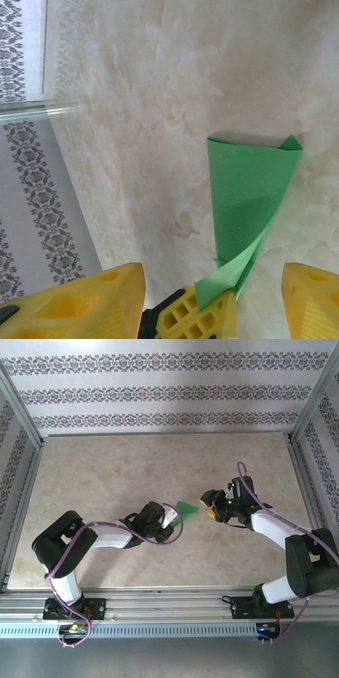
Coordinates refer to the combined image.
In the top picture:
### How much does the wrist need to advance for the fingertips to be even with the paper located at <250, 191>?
0.098 metres

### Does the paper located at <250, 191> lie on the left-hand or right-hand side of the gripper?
right

